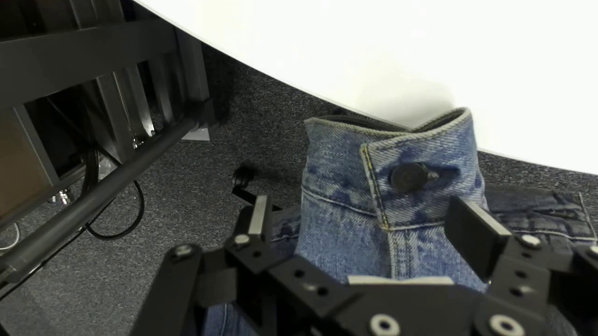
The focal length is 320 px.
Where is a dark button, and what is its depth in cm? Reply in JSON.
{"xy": [409, 173], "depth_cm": 16.1}
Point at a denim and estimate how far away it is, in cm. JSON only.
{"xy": [364, 229], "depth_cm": 19.1}
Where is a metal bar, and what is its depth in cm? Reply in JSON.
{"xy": [48, 62], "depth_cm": 48.5}
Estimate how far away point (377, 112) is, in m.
0.171
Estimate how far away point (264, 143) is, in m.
1.025
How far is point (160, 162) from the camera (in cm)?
113.5
